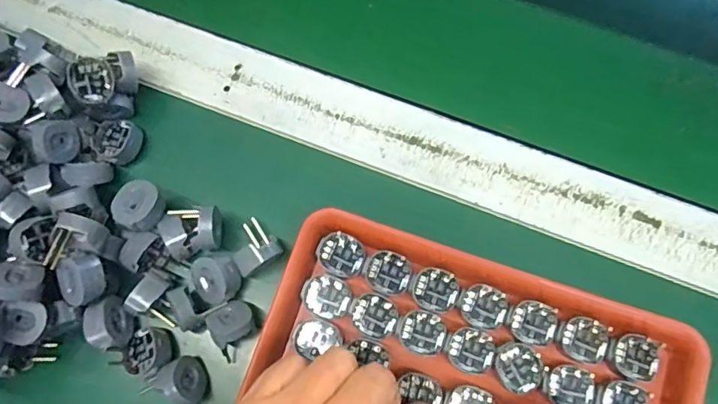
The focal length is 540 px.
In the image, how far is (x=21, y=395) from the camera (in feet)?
1.058

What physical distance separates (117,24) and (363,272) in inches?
9.65

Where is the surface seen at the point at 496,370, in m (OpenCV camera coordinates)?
(0.078, 0.096, 0.308)

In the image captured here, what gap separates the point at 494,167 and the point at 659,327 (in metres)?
0.133

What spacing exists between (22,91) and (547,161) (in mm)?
328

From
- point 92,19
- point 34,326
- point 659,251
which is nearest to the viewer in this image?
point 34,326

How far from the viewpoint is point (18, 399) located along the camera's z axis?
32.2cm

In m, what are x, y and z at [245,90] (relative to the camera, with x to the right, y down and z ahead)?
(-0.077, -0.076, 0.366)

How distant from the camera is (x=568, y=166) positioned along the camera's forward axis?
34.9 centimetres

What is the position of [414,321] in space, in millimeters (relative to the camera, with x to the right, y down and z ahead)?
(32, 70, 314)

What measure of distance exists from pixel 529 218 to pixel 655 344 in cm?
9.9

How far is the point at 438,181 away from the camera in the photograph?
348mm

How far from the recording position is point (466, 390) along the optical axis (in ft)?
0.999

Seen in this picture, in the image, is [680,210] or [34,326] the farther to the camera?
[680,210]

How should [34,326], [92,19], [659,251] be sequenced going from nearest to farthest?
1. [34,326]
2. [659,251]
3. [92,19]

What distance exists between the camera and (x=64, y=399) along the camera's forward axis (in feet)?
1.066

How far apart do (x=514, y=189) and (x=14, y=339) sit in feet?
0.992

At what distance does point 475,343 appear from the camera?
0.312 meters

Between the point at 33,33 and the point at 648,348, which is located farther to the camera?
the point at 33,33

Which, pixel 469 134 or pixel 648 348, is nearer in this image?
pixel 648 348

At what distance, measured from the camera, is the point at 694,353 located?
30.1 cm

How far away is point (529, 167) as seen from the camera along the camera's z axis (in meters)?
0.350

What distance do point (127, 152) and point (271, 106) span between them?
0.097 meters
